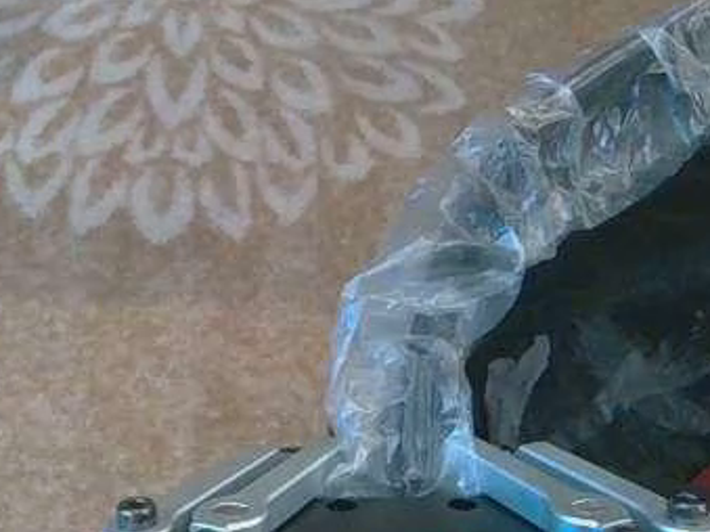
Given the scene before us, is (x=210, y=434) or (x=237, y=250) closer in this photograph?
(x=210, y=434)

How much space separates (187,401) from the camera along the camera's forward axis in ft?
1.604

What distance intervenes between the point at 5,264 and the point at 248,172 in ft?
0.547

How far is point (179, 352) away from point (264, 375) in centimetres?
5.4

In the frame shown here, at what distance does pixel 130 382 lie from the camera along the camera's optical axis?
490 millimetres

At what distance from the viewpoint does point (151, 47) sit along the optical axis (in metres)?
0.600

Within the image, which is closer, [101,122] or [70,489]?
[70,489]

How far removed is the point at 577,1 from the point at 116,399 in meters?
0.475

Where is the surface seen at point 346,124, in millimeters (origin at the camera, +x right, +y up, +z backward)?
(-6, 102, -590)

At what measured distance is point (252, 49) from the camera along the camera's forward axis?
610 mm

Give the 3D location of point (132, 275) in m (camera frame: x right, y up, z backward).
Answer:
(-0.140, -0.006, -0.520)

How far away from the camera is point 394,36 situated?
2.072 ft

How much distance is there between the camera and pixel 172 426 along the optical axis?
48.2 centimetres

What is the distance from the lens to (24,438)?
1.535 feet

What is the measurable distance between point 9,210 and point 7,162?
0.038 metres

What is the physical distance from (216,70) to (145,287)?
18.0cm

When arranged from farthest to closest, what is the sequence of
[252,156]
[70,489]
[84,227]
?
[252,156]
[84,227]
[70,489]

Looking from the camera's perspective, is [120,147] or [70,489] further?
[120,147]

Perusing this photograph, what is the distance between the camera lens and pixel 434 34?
63.7 cm

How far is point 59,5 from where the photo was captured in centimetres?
60.8

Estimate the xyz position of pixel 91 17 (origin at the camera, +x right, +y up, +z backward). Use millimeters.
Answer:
(-197, 186, -607)

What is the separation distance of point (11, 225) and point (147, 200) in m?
0.087

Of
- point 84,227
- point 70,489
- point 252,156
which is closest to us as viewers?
point 70,489
